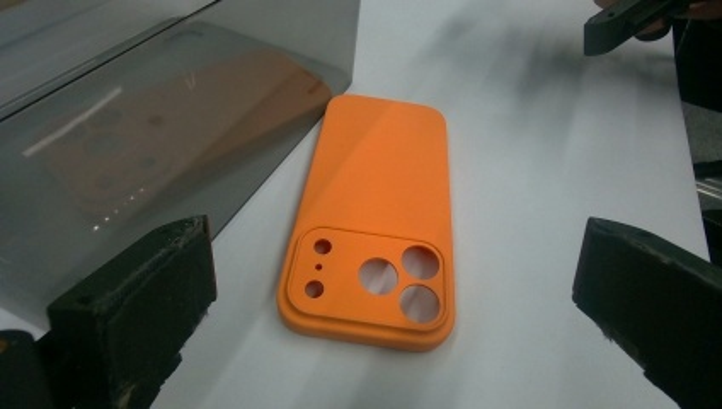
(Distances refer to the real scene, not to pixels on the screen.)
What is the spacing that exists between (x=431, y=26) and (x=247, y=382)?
12.40 inches

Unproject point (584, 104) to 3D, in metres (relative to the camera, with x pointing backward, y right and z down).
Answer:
(-0.275, 0.168, -0.075)

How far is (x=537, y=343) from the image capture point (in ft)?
0.530

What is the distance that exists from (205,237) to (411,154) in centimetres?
14.7

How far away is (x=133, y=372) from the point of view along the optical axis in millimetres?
60

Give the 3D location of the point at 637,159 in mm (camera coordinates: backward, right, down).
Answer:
(-243, 183, -30)

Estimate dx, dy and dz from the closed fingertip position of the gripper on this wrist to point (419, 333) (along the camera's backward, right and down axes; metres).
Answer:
(-0.033, 0.014, 0.043)

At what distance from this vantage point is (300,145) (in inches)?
8.72

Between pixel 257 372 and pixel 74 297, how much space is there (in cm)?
10.2

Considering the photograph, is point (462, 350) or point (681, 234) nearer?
point (462, 350)

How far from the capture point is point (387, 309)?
149mm

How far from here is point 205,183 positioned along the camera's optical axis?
195mm

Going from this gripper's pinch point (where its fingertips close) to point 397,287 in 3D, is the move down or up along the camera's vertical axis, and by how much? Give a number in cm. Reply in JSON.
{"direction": "down", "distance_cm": 2.7}

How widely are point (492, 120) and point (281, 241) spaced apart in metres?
0.167

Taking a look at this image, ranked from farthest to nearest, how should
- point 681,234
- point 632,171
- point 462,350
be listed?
point 632,171 > point 681,234 > point 462,350

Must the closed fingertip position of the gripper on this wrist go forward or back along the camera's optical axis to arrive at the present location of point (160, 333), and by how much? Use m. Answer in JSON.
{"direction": "back", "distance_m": 0.047}

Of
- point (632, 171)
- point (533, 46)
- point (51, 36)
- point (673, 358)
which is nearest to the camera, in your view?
point (673, 358)

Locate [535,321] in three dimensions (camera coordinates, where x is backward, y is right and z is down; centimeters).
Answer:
(-16.8, 7.9, 5.3)

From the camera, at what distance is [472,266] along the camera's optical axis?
0.597 feet

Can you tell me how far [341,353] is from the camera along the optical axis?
15.1 cm

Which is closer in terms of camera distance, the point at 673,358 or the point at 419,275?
the point at 673,358

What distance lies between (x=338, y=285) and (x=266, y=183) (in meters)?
0.078

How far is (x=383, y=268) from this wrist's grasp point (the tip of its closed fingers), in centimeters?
6.7

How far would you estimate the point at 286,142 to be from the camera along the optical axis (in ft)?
0.720

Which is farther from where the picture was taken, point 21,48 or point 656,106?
point 656,106

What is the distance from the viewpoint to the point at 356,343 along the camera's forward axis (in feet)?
0.505

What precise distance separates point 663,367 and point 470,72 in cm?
26.2
